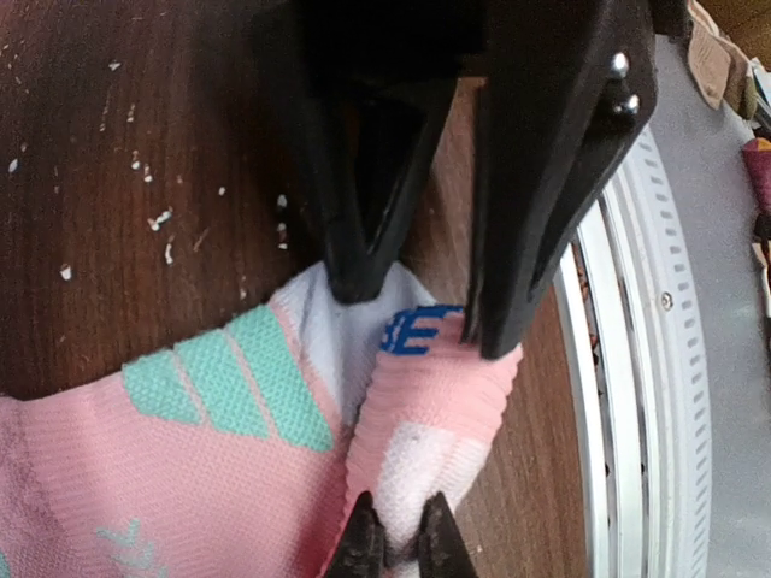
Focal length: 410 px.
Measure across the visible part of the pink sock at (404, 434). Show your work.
Actual size ≈ 3.4 cm
Opposite edges: (359, 421), (485, 459)
Apparent size = √((485 − 359)² + (459 − 421)²) = 132 px
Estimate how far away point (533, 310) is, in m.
0.089
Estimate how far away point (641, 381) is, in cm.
17.2
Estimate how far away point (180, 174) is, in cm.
10.1
